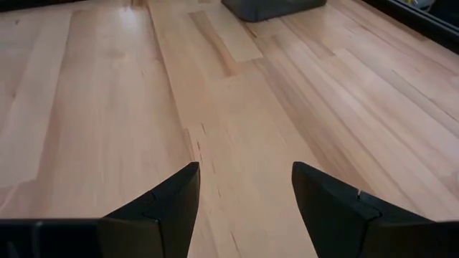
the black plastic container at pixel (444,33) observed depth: 0.329 m.
